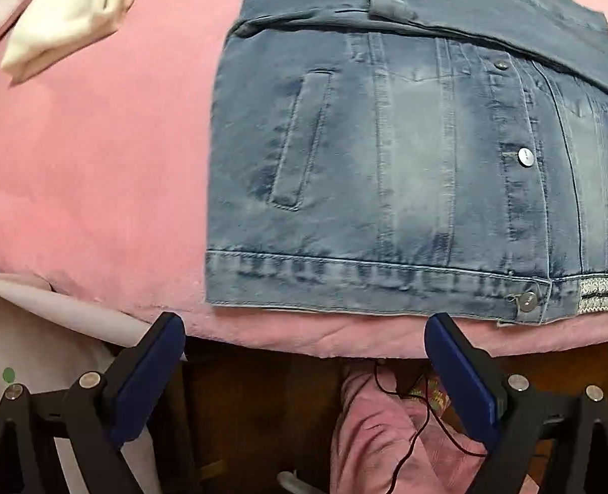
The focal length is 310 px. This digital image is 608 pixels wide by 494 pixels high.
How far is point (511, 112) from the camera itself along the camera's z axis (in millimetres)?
186

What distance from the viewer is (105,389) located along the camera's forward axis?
6.5cm

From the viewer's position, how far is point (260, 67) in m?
0.207

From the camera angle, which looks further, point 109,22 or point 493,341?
point 109,22

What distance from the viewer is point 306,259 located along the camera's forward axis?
0.190 meters

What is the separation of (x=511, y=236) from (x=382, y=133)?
0.114 m

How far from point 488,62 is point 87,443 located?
0.320m

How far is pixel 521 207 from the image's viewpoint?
0.179 metres

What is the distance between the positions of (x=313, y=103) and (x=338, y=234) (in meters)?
0.094

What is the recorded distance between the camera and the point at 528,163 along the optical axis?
0.181 meters

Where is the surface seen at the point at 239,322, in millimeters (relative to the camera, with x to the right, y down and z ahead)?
(-44, 51, 203)

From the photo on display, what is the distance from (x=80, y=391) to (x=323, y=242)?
6.06 inches

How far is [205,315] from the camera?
0.669 feet

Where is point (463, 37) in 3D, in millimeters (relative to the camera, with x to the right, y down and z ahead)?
(141, -181, 201)

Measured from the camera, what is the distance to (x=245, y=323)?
7.99 inches

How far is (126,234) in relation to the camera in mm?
213

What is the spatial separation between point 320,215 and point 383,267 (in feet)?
0.167

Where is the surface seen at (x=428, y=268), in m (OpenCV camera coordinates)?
(0.077, 0.014, 0.183)

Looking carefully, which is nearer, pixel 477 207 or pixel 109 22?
pixel 477 207

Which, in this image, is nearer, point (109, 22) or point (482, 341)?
point (482, 341)

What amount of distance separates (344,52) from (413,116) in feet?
0.244
